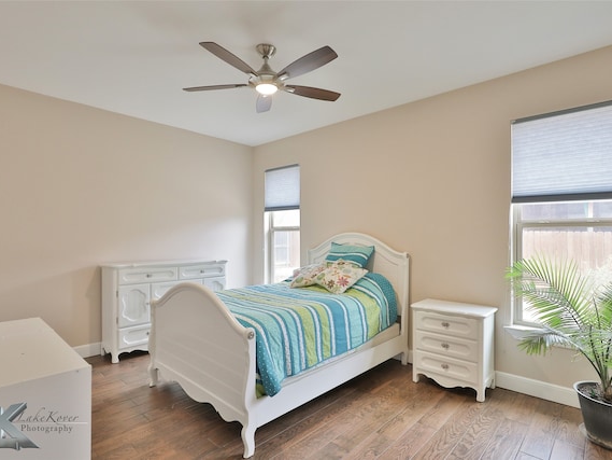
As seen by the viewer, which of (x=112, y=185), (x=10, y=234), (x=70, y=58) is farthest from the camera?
(x=112, y=185)

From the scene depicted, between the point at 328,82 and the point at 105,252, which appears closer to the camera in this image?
the point at 328,82

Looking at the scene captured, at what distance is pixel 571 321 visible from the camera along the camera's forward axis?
2.10 meters

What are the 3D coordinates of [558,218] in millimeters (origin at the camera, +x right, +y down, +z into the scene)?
(1970, -92, 2509)

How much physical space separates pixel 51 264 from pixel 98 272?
402 millimetres

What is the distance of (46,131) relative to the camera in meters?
3.26

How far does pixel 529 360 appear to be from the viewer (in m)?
2.55

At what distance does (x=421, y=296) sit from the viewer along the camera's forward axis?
320cm

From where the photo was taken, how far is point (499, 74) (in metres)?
2.68

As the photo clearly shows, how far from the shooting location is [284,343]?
2.09 metres

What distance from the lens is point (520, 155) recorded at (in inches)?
103

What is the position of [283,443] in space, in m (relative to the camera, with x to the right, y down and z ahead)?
(-0.13, 1.28, 2.02)

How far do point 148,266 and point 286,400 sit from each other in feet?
7.11

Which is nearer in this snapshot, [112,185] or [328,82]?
[328,82]

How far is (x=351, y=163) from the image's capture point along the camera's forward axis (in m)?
3.79

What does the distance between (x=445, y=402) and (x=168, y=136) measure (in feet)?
13.1

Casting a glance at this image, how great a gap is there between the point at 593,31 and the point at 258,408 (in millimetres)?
3163

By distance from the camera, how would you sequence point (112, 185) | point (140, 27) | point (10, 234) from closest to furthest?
point (140, 27)
point (10, 234)
point (112, 185)

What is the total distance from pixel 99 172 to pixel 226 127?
4.79ft

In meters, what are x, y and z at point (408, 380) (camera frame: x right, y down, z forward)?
(0.89, 1.31, 2.86)

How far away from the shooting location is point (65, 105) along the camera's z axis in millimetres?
3350

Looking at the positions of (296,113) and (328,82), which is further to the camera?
(296,113)

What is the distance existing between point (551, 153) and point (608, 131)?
1.13 ft
